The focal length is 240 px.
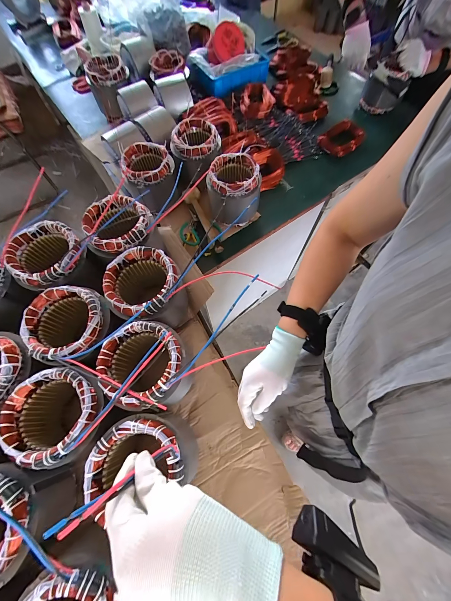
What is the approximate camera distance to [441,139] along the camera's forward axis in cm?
20.5

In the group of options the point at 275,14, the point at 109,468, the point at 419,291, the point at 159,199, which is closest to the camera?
the point at 419,291

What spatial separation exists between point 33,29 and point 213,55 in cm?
138.7

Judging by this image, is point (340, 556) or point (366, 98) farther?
point (366, 98)

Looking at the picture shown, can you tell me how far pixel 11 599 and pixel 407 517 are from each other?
57.1 cm

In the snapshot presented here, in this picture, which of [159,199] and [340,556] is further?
[159,199]

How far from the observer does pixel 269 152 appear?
839 mm

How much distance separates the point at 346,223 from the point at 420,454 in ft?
0.928

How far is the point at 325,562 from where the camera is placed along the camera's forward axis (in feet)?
0.667

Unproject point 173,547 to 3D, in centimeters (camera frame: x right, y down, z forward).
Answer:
(-3.8, 18.0, 17.7)

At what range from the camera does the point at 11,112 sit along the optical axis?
1.593 m

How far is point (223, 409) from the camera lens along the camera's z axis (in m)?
0.509

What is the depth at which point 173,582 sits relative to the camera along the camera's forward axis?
0.167m

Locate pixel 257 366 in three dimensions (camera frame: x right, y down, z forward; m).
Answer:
(0.053, 0.107, 0.396)

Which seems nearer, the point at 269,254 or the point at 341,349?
the point at 341,349

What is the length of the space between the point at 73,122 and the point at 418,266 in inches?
56.98

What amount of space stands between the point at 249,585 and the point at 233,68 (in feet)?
4.531

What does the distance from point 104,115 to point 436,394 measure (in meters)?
1.455

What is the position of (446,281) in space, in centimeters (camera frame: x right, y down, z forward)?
(17.2, -1.4, 18.9)

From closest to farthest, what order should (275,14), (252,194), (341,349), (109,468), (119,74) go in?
1. (341,349)
2. (109,468)
3. (252,194)
4. (119,74)
5. (275,14)

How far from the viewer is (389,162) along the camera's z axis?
30.1 centimetres

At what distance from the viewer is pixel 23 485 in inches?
14.51

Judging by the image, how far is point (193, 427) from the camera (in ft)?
1.671
